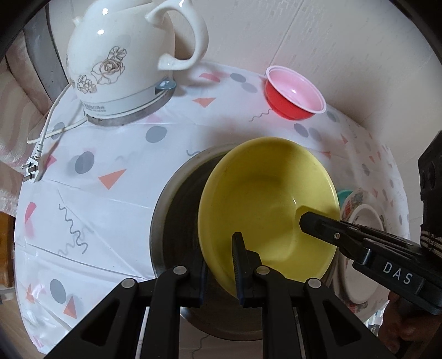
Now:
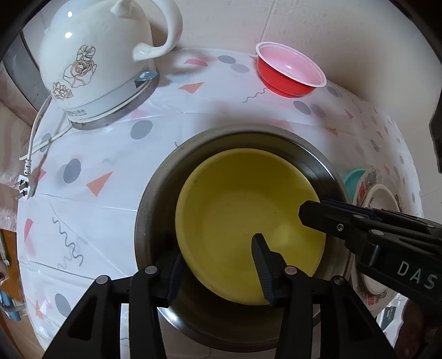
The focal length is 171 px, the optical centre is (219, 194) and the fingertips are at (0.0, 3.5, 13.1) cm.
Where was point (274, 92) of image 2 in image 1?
[278, 114]
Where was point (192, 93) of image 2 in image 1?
[205, 106]
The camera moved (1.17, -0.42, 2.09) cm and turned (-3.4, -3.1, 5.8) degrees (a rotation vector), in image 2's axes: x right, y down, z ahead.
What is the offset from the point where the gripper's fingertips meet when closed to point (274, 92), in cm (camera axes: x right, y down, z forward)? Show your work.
In image 1: (278, 114)
Lens distortion: too large to triangulate
Depth by eye ≈ 19.6 cm
Right of the camera ≈ 7.6 cm
Down from the camera ≈ -14.0 cm
Offset = (right, down, depth) - fingertips = (7.6, -14.0, 19.6) - (0.0, 3.5, 13.1) = (7.6, -17.5, 6.5) cm
Between the fingers? no
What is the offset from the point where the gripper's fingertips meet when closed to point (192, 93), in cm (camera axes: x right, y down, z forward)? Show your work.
In image 1: (205, 106)
Lens distortion: too large to triangulate
Depth by eye ≈ 17.6 cm
Right of the camera ≈ -3.1 cm
Down from the camera ≈ -12.0 cm
Offset = (right, down, depth) - fingertips = (-3.1, -12.0, 17.6) - (0.0, 3.5, 13.1) = (-3.1, -15.5, 4.5) cm
Between the fingers? no
